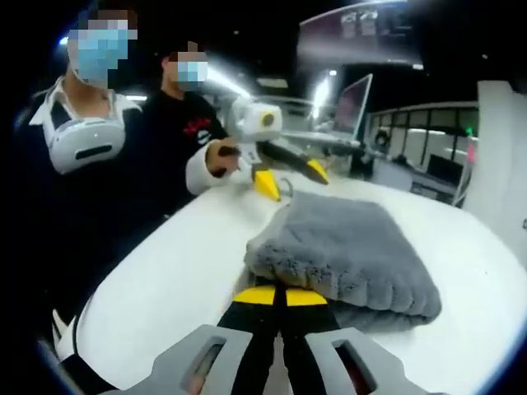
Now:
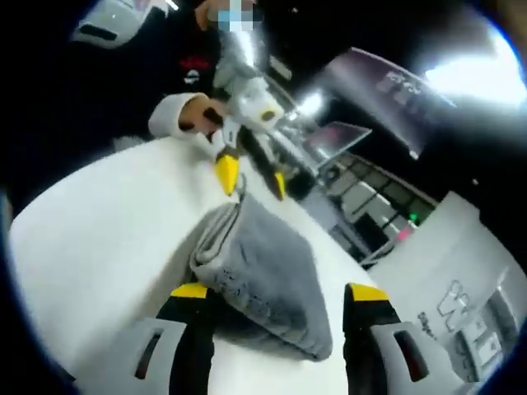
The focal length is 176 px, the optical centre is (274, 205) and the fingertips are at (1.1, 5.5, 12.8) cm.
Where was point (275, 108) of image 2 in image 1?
[269, 110]
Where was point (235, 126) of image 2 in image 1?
[251, 146]
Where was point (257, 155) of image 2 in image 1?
[286, 158]
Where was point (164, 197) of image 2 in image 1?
[222, 232]
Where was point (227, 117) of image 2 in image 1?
[239, 143]
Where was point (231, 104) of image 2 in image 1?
[236, 134]
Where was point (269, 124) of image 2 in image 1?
[276, 126]
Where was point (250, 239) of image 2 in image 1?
[303, 222]
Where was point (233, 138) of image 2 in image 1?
[255, 156]
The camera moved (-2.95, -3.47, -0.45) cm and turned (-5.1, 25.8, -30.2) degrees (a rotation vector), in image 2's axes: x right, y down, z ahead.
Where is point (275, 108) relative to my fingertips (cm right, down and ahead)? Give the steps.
In image 1: (269, 110)
Lens distortion: too large to triangulate
Depth ≈ 24.0 cm
Right of the camera ≈ 0.2 cm
Down from the camera ≈ -14.9 cm
From the fingertips = (right, down, depth) − fingertips = (0.2, -14.9, 24.0) − (1.1, 5.5, 12.8) = (-0.9, -20.4, 11.2) cm
Would the fingertips close on that exact spot? no
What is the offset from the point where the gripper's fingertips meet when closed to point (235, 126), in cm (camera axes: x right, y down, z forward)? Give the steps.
In image 1: (251, 146)
Lens distortion: too large to triangulate
Depth ≈ 24.6 cm
Right of the camera ≈ -5.9 cm
Down from the camera ≈ -12.2 cm
From the fingertips = (right, down, depth) − fingertips = (-5.9, -12.2, 24.6) − (1.1, 5.5, 12.8) = (-7.0, -17.7, 11.8) cm
Would the fingertips close on that exact spot? no
